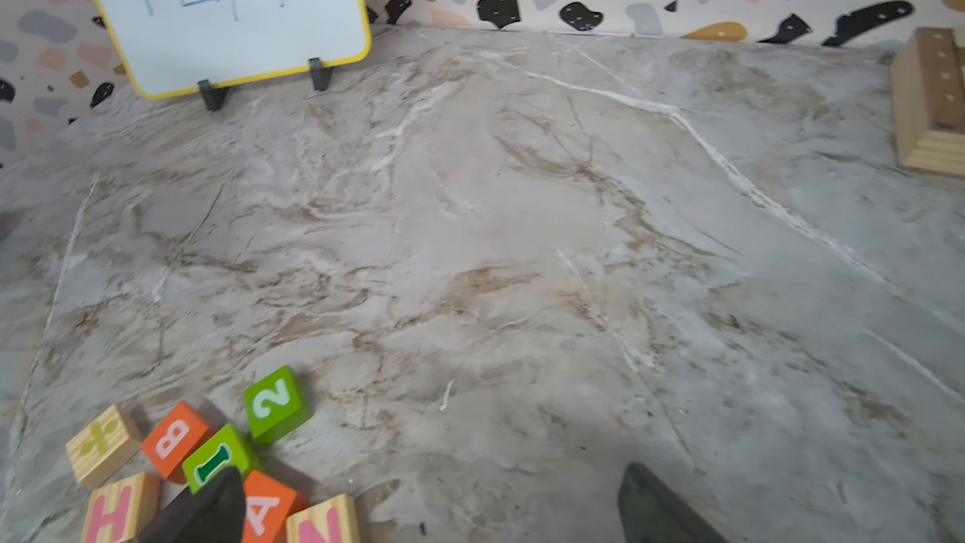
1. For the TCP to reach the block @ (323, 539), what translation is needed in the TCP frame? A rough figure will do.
left: 2 inches, down: 4 inches and forward: 2 inches
